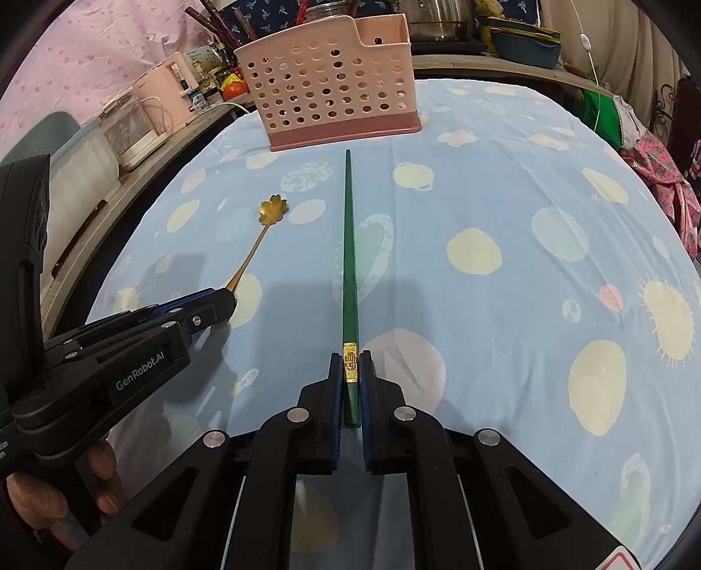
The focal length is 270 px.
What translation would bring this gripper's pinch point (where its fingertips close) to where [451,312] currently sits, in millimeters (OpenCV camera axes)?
(49, -28, 1)

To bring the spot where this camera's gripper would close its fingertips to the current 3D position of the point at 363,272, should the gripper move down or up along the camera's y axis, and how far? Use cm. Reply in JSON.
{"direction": "up", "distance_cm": 5.0}

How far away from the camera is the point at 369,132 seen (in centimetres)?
25.9

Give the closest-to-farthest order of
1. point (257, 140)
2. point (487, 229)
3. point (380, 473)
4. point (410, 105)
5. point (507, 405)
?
point (380, 473) → point (507, 405) → point (487, 229) → point (410, 105) → point (257, 140)

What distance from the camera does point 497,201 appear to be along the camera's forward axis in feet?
0.54

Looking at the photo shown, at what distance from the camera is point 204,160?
0.36 metres

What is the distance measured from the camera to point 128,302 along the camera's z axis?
0.664 feet

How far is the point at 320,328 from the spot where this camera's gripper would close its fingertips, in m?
0.03

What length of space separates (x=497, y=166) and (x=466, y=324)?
0.15m

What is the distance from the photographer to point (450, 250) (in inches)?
5.95

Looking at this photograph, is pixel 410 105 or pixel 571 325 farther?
pixel 410 105

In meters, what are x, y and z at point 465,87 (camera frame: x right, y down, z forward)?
(0.201, -0.368, 0.345)

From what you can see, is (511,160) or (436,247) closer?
(436,247)

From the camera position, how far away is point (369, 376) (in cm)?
9.9

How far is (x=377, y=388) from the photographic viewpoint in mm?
92

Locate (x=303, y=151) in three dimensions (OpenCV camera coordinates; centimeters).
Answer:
(-5.4, -15.9, 27.0)

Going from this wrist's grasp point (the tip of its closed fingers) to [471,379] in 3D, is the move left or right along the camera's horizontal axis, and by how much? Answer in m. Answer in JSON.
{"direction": "right", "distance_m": 0.052}

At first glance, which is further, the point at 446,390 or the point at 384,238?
the point at 384,238

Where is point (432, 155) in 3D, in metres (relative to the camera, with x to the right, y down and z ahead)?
(0.071, -0.123, 0.211)

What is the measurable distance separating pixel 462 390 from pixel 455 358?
16 mm

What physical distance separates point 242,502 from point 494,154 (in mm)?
276

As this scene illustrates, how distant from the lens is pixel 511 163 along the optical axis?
18.5 centimetres

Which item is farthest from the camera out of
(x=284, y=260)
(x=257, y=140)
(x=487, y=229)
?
(x=257, y=140)

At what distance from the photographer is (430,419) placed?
0.07 m

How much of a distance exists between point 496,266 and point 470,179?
86 millimetres

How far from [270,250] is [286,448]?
151 mm

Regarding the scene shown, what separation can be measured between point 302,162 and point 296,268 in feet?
0.48
